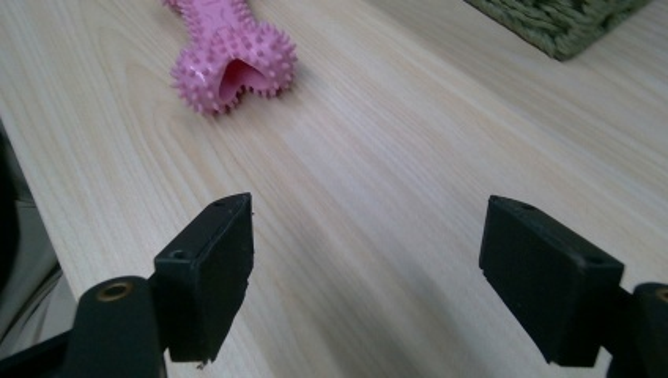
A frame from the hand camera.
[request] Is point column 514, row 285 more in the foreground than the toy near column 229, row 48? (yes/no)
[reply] Yes
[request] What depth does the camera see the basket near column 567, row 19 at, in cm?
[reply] 15.8 centimeters.
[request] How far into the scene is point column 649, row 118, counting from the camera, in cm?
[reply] It's roughly 15.4 centimeters from the lens.
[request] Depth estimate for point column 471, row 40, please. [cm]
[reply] It's about 18.3 centimeters away.
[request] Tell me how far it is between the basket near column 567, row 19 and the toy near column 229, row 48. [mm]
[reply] I get 157 millimeters.
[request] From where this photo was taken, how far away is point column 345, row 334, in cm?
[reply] Around 12.4 centimeters.
